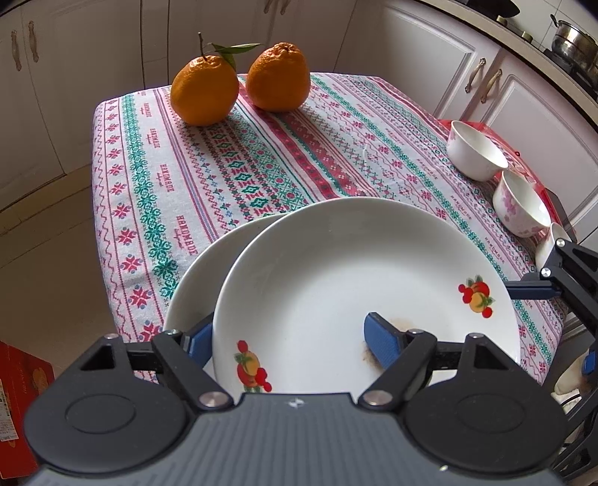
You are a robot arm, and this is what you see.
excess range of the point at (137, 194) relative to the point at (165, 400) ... 15.9 centimetres.
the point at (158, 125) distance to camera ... 27.2 centimetres.
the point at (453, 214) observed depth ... 30.0 centimetres.
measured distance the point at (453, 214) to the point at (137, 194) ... 34.3 centimetres.
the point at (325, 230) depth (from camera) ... 16.9 centimetres.
